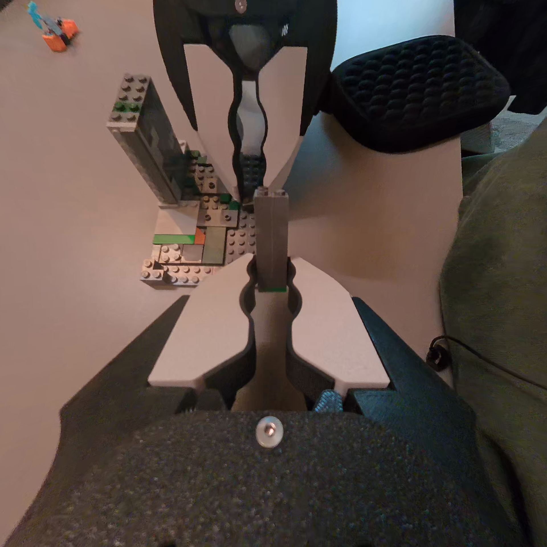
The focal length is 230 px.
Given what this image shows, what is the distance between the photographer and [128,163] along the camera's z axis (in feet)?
0.70

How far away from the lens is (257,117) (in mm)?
237

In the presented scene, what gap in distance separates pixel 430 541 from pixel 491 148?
16.61 inches

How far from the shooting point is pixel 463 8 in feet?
1.80

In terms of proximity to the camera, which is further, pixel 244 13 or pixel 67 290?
pixel 67 290

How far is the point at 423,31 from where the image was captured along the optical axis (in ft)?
0.97

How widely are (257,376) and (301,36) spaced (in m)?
0.20

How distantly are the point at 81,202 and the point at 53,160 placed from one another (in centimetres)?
6.0

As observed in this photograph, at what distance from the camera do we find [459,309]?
15.4 cm

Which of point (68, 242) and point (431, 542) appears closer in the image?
point (431, 542)

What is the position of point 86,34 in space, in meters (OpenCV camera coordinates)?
(-0.226, -0.290, 0.278)

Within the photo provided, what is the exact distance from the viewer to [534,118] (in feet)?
4.17

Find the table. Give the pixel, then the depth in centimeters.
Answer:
(59, 177), 20.6 centimeters

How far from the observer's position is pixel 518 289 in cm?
12.7

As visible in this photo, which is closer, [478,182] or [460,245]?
[460,245]

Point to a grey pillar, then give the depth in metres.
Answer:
(271, 236), 0.113 metres

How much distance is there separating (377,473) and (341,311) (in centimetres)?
5.0

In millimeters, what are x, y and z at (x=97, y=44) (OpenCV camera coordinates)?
(-209, -272, 272)

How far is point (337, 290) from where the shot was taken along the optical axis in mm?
98
